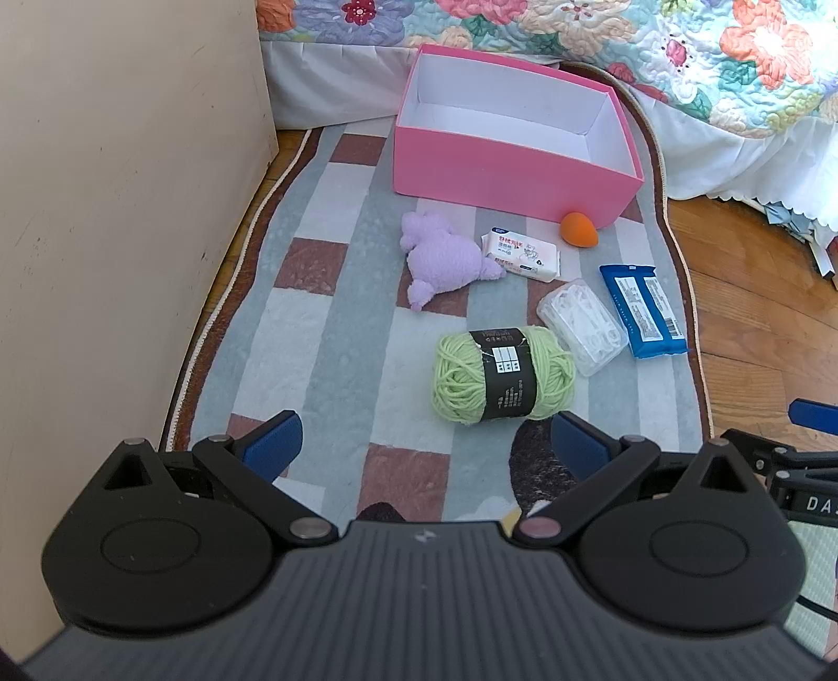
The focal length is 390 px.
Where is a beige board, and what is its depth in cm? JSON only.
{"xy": [121, 209], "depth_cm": 21.2}
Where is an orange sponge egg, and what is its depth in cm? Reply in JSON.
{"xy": [577, 229], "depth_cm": 42.5}
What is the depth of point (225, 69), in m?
0.29
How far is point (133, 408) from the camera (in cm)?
25.5
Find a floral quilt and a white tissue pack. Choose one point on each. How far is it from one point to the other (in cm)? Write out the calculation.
Floral quilt: pixel (602, 37), depth ≈ 38.0 cm
White tissue pack: pixel (520, 254), depth ≈ 40.7 cm
Offset in the image plane ≈ 33.8 cm
Depth offset = 40.7 - 38.0 = 2.7 cm
Straight-line distance = √(offset in the image plane² + depth offset²) = √(33.8² + 2.7²) = 33.9 cm
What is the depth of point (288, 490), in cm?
29.5
